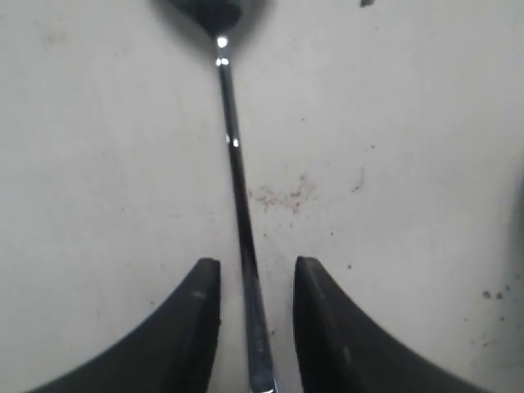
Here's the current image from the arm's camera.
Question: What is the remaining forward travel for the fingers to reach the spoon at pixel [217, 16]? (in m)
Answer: 0.021 meters

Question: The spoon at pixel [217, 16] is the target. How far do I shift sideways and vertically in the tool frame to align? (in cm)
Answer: left 1.1 centimeters, up 7.5 centimeters

